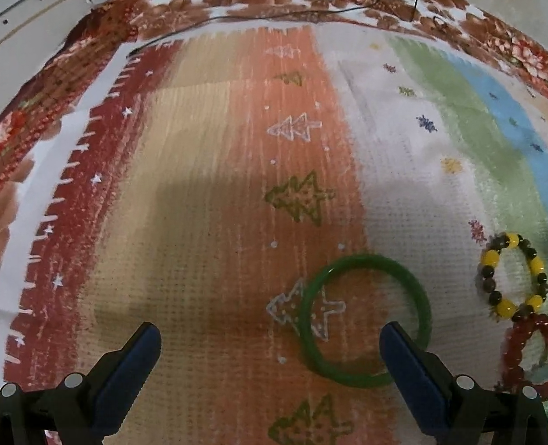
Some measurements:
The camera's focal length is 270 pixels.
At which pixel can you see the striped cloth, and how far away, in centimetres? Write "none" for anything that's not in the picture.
(221, 233), 15.9 cm
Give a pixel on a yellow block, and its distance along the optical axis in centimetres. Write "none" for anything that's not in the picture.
none
